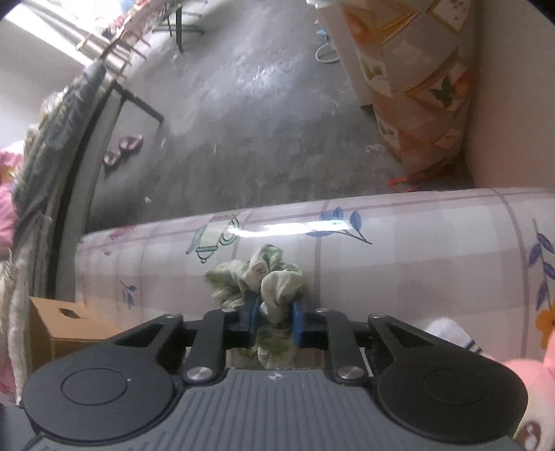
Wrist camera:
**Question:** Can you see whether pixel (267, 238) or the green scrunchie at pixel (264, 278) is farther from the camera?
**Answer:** Pixel (267, 238).

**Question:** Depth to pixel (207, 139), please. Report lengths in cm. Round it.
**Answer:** About 94 cm from the camera.

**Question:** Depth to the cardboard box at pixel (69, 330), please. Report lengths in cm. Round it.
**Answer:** 21 cm or so.

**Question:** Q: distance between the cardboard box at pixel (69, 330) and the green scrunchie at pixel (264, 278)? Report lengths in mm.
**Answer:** About 257 mm apart.

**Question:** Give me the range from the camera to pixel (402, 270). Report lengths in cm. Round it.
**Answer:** Its depth is about 15 cm.

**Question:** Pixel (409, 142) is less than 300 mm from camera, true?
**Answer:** No

